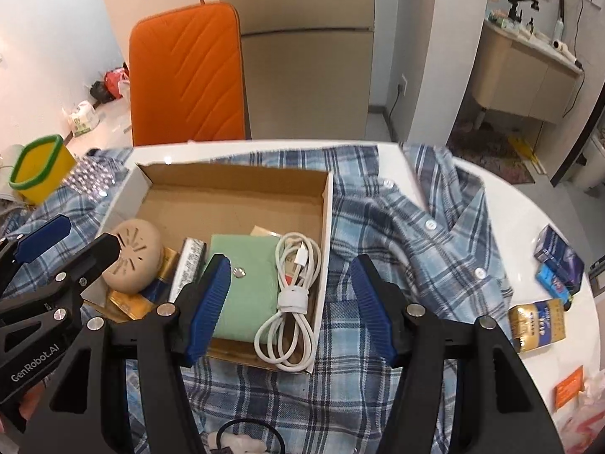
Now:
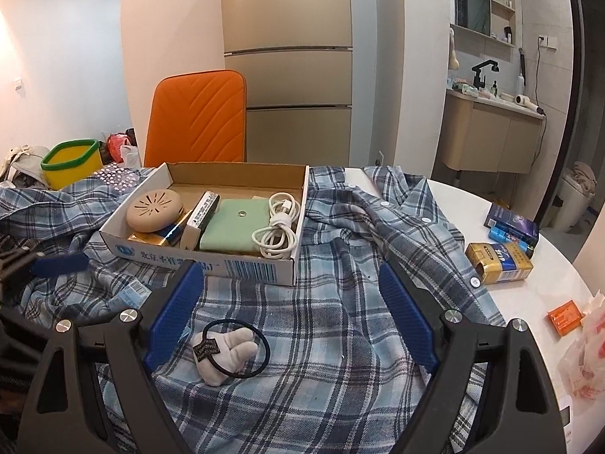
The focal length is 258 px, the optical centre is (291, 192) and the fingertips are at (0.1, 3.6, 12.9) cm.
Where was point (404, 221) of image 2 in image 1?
[453, 275]
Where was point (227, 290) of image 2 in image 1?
[234, 375]
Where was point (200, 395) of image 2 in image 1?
out of view
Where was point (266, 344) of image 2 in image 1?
[281, 439]
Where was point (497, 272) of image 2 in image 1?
[533, 348]
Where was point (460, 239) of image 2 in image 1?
[509, 298]
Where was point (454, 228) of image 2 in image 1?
[506, 279]
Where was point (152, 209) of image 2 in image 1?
[127, 259]
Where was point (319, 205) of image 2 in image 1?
[346, 226]
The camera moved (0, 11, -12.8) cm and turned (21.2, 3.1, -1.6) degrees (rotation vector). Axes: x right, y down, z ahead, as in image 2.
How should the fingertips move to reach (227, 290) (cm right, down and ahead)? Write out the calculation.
Match in image 1: (234, 375)
Lens distortion: too large to triangulate
Depth by eye ~ 23.2 cm
Right of the camera ~ -6.2 cm
Down from the camera ~ 9.4 cm
Offset = (right, down, depth) - fingertips = (-6.2, 9.4, 23.2) - (0.1, 3.6, 12.9) = (-6.3, 5.8, 10.3) cm
Would the fingertips close on that exact spot? no
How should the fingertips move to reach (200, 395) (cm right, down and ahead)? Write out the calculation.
Match in image 1: out of view, so can't triangulate
Depth by eye ~ 13.3 cm
Right of the camera ~ -6.5 cm
Down from the camera ~ 14.5 cm
Offset = (right, down, depth) - fingertips = (-6.5, 14.5, 13.3) - (0.1, 3.6, 12.9) = (-6.6, 10.9, 0.4) cm
Would the fingertips close on that exact spot? no
